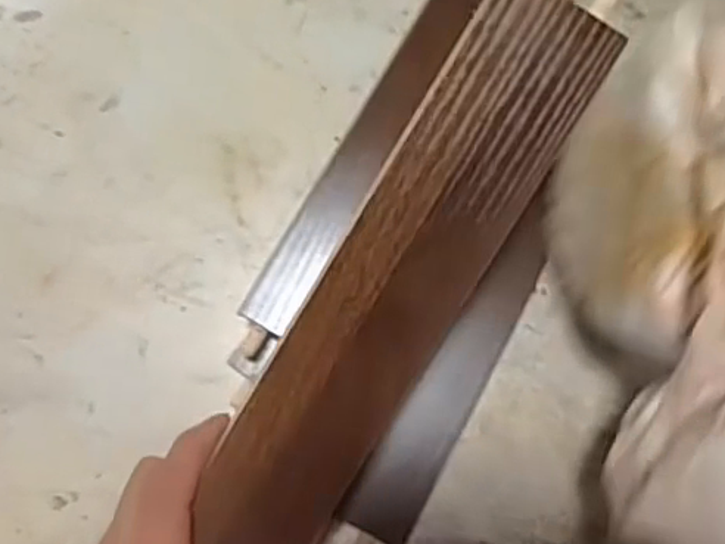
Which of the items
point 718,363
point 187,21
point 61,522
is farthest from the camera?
point 187,21

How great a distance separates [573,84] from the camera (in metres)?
0.307

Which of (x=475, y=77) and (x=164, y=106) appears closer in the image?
(x=475, y=77)

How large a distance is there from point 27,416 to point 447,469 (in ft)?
0.724

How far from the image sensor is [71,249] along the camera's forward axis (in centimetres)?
45.5

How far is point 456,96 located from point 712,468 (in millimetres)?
158

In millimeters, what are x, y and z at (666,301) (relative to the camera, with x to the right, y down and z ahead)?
(113, 11, 323)

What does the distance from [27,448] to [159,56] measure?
22.3 centimetres

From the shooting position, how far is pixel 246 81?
0.470 meters

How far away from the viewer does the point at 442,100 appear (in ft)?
0.995

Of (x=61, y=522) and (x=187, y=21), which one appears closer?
(x=61, y=522)

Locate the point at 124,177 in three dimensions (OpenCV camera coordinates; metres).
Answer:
(-0.130, -0.052, 0.463)

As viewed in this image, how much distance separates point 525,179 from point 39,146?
0.283 m

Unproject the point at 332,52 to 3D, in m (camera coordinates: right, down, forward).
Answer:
(-0.017, -0.122, 0.475)

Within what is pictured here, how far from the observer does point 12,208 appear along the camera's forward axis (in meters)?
0.456

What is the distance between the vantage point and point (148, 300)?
0.451m

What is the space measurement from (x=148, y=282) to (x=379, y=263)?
0.610 feet

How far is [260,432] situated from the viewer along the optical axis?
0.319 m

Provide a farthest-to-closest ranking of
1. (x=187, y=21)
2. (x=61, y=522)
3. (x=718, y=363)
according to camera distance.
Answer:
1. (x=187, y=21)
2. (x=61, y=522)
3. (x=718, y=363)

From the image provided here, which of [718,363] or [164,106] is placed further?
[164,106]

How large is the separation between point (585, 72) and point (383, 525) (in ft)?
0.775

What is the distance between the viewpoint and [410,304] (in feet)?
1.033

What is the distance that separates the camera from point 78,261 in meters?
0.453
